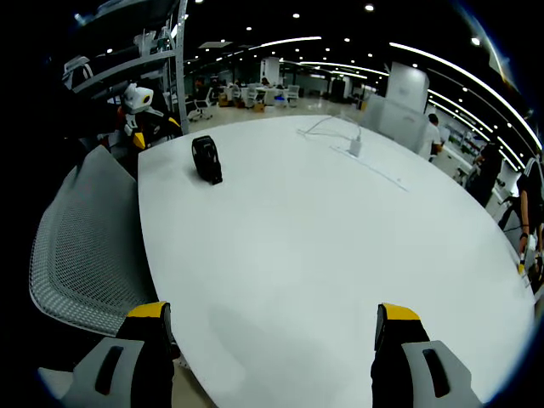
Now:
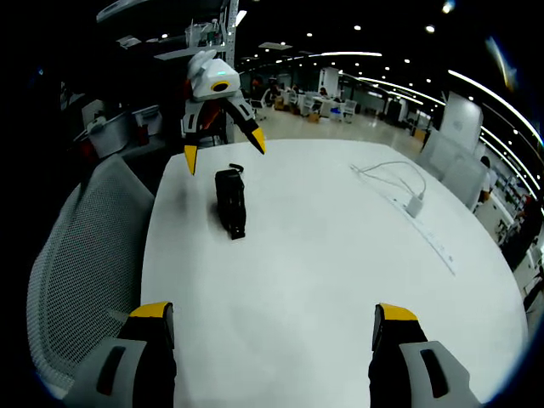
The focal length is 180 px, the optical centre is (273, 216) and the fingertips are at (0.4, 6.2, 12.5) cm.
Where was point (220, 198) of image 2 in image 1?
[198, 158]
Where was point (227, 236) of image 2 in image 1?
[208, 184]
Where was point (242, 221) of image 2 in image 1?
[219, 170]
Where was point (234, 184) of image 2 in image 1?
[208, 143]
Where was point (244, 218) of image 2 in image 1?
[220, 167]
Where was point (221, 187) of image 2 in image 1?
[199, 148]
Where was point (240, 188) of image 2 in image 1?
[213, 146]
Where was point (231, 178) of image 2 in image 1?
[206, 140]
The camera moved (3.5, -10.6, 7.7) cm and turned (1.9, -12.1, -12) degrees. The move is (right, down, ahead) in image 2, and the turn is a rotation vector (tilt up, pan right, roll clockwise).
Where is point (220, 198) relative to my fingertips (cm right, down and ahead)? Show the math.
In image 1: (198, 158)
Lens distortion: too large to triangulate
Depth by eye ≈ 29.9 cm
Right of the camera ≈ -9.1 cm
Down from the camera ≈ -3.1 cm
Offset = (right, down, depth) − fingertips = (-9.1, -3.1, 29.9) − (0.4, 6.2, 12.5) = (-9.5, -9.3, 17.4) cm
Would closing now pinch that exact spot? no
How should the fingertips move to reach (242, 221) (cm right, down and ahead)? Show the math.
In image 1: (219, 170)
Lens distortion: too large to triangulate
Depth by eye ≈ 30.4 cm
Right of the camera = (x − centre x) × depth ÷ focal length = (242 − 273) × 30.4 ÷ 180 = -5.2 cm
Down from the camera = (y − centre y) × depth ÷ focal length = (221 − 216) × 30.4 ÷ 180 = 0.8 cm
Offset = (right, down, depth) − fingertips = (-5.2, 0.8, 30.4) − (0.4, 6.2, 12.5) = (-5.6, -5.4, 17.9) cm
Would closing now pinch that exact spot? no
